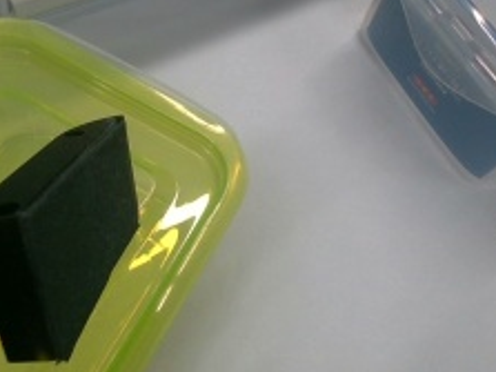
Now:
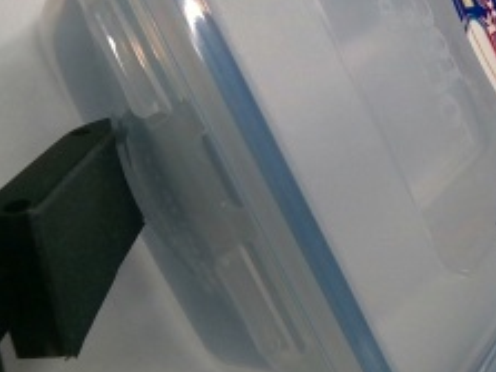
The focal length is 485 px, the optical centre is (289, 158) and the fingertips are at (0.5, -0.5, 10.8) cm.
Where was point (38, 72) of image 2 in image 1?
[362, 52]
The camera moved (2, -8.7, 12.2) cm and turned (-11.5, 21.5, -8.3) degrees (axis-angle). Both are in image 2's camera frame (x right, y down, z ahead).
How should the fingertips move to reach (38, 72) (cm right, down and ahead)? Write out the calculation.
In image 1: (362, 52)
Lens distortion: small
Without the rotation = (362, 52) rotated by (11.5, -21.5, 8.3) degrees = (200, -59)
Shift in x = 200 - 38 = 162 px
Pixels from centre = 200 - 289 = -89 px
Depth = (focal length · move right - pixels from centre · move ahead) / shift = (485 · 2 - (-89) · 12.2) / 162 = (970 - (-1085.8)) / 162 = 2055.8 / 162 = 12.7 cm
Right of the camera = (x - centre x) · depth / focal length = (38 - 289) · 12.7 / 485 = -6.6 cm
Down from the camera = (y - centre y) · depth / focal length = (72 - 158) · 12.7 / 485 = -2.3 cm
Offset = (right, down, depth) - fingertips = (-6.6, -2.3, 12.7) - (0.5, -0.5, 10.8) = (-7.1, -1.8, 1.9) cm
Between the fingers? no
